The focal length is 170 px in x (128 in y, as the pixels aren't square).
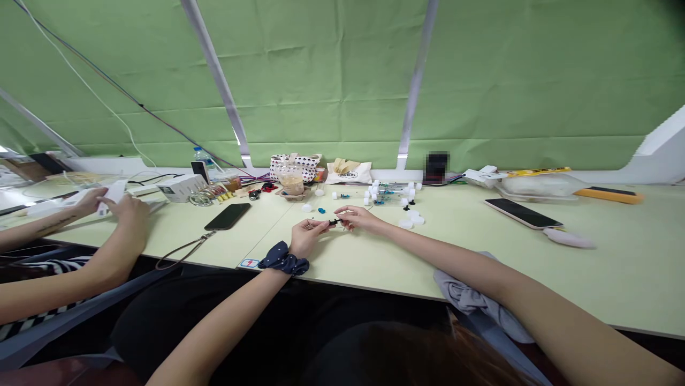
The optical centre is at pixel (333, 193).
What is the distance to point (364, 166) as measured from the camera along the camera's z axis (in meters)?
0.739

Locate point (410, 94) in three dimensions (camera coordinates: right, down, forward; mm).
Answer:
(271, -461, 595)

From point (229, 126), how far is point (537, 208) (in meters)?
1.248

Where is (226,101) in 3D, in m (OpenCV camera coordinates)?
(-0.474, -0.543, 0.755)

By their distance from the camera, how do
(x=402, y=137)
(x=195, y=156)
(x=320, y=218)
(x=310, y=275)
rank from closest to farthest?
(x=310, y=275) < (x=320, y=218) < (x=402, y=137) < (x=195, y=156)

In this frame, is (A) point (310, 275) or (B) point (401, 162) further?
(B) point (401, 162)

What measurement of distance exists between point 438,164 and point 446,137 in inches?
5.23

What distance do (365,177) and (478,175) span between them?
15.73 inches

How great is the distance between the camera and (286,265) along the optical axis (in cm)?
30.8

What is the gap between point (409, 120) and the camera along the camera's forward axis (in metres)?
0.655

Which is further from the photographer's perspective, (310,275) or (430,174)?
(430,174)

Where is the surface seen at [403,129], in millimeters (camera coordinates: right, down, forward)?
(272, -334, 662)

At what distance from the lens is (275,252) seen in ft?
1.055

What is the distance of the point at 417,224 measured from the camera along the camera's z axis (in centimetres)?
47.5

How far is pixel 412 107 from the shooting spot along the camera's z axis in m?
0.620

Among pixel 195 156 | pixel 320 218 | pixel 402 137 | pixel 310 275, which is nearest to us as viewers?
pixel 310 275

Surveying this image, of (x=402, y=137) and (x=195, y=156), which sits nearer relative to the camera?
(x=402, y=137)

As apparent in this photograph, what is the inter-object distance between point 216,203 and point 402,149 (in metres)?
0.802

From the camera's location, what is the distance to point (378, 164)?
74.5 cm

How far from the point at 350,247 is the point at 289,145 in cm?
64.7

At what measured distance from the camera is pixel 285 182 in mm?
594

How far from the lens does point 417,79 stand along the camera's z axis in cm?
56.7

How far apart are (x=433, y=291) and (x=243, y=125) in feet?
3.278
